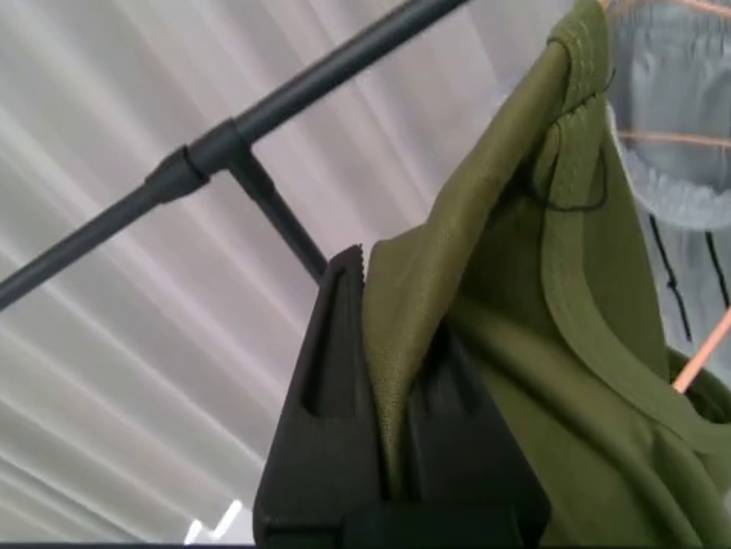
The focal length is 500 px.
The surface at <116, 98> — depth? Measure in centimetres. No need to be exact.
about 89 cm
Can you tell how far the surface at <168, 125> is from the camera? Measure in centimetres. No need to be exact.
about 93 cm
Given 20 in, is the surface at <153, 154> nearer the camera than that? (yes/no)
no
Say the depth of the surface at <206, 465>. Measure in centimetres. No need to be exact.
about 140 cm
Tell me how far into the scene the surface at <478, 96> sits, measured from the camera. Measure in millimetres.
about 1015 mm
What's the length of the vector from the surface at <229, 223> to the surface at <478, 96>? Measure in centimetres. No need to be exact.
about 59 cm
